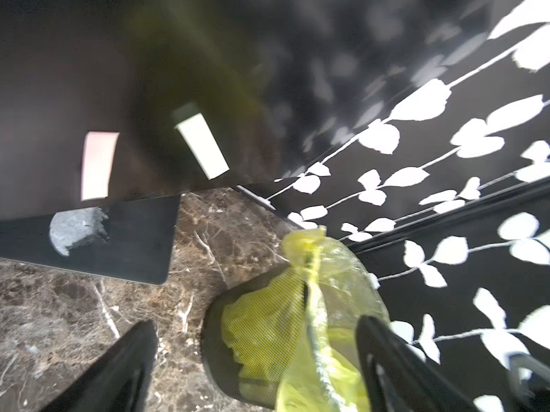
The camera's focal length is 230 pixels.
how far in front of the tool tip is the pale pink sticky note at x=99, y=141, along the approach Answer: Approximately 0.118 meters.
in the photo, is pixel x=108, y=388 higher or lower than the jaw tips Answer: Lower.
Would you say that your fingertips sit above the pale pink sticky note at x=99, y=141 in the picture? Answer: No.
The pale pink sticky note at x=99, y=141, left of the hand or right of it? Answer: left
